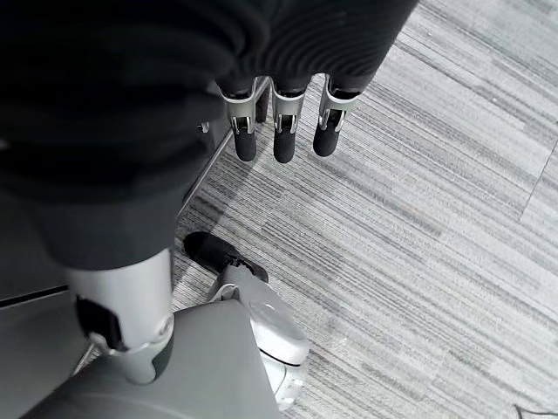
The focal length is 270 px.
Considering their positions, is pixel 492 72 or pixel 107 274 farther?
pixel 492 72

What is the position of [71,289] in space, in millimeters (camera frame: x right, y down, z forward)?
(-47, 16, 67)

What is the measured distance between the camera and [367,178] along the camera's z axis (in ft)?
1.85

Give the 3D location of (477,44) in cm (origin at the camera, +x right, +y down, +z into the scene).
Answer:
(45.8, -38.8, 59.3)

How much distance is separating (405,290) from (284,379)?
1.273 feet

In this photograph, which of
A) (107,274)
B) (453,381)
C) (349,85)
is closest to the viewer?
(107,274)

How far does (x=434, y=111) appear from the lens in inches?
22.78

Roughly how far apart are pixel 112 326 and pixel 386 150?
0.60 metres

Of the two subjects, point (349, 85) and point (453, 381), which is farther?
point (453, 381)

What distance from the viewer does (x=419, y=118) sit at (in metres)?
0.58

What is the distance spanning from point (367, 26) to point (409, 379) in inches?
25.07

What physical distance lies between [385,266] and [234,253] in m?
0.30

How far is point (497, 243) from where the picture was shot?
0.55m

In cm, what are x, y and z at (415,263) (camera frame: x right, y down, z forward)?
(29.7, 8.0, 55.0)

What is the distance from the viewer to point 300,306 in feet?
1.79

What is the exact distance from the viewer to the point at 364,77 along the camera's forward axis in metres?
0.10

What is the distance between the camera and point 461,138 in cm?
57.1

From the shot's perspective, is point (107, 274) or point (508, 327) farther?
point (508, 327)

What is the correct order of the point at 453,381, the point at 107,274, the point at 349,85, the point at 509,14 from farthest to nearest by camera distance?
1. the point at 509,14
2. the point at 453,381
3. the point at 349,85
4. the point at 107,274

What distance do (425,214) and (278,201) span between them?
0.972 ft

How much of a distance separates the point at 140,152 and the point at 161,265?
0.100ft

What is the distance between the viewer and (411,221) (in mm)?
557

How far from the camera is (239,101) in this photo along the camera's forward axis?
0.14 meters
